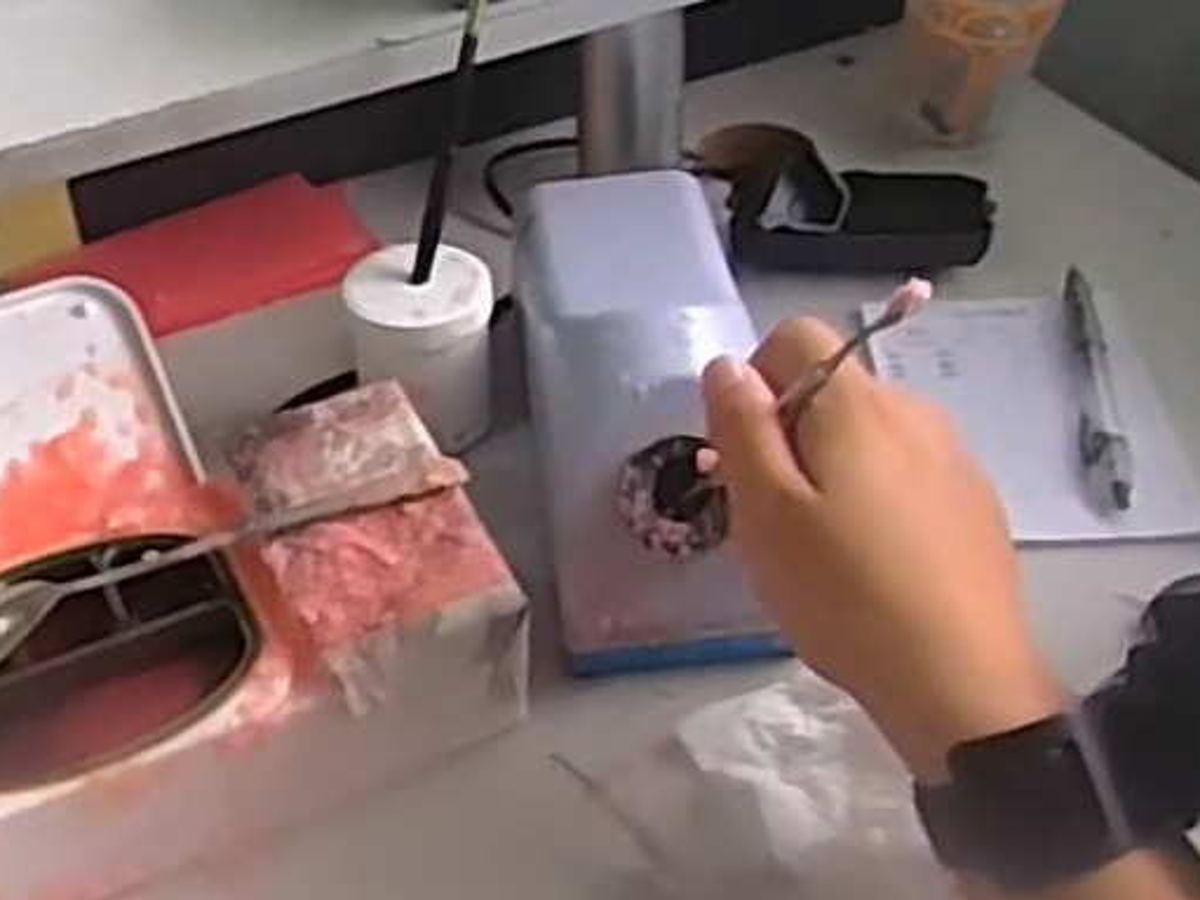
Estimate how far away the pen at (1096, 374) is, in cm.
61.0
